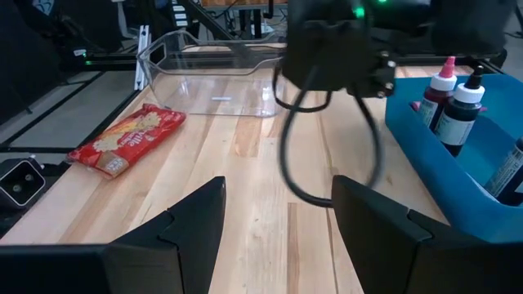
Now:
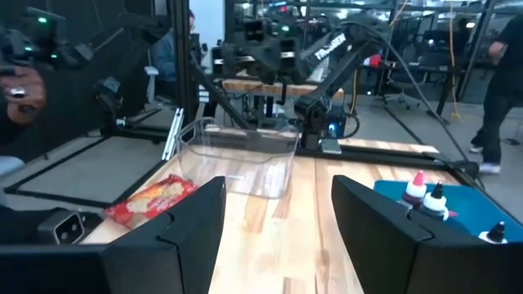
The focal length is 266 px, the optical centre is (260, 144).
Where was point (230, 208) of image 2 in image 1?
[218, 134]
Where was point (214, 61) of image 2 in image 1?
out of view
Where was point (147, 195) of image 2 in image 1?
[117, 131]
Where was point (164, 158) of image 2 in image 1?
[137, 88]
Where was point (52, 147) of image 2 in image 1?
[32, 99]
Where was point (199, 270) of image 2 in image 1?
on the gripper
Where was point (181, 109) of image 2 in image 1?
[145, 27]
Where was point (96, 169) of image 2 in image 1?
[85, 116]
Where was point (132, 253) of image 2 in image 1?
on the gripper
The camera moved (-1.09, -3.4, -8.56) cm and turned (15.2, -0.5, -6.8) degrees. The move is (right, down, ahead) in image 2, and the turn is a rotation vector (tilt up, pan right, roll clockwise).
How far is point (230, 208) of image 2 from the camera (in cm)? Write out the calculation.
Same point in image 1: (218, 134)
Lens distortion: small
With the camera's turn undone = (218, 134) rotated by (-15.2, 0.5, 6.8) degrees = (217, 200)
Disparity in x = 217 - 230 = -13 px
Pixels from centre = 217 - 260 = -43 px
Depth = (focal length · move right - pixels from centre · move ahead) / disparity = (266 · (-1.09) - (-43) · (-8.56)) / (-13) = (-289.94 - 368.08) / (-13) = -658.02 / (-13) = 50.6 cm
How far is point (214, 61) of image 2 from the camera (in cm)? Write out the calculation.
Same point in image 1: out of view, so can't triangulate
Estimated depth ≈ 55.5 cm
